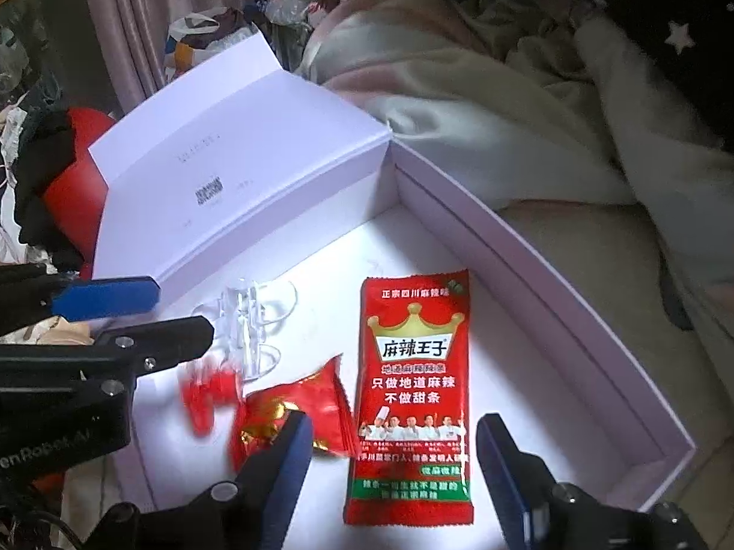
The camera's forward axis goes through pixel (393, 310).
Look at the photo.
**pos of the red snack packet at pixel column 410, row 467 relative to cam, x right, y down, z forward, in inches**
(0.3, 2.9, 6.4)

